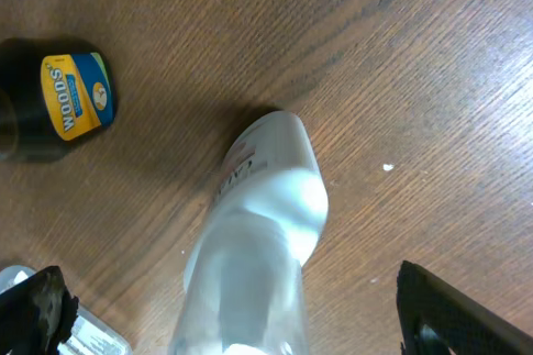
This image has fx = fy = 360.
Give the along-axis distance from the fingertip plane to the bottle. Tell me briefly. Estimated 0.5cm.
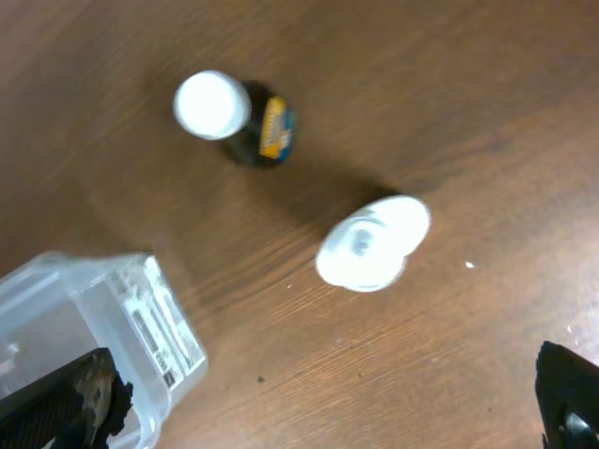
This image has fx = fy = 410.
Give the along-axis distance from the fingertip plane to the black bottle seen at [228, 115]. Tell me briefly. Estimated 12.6cm.
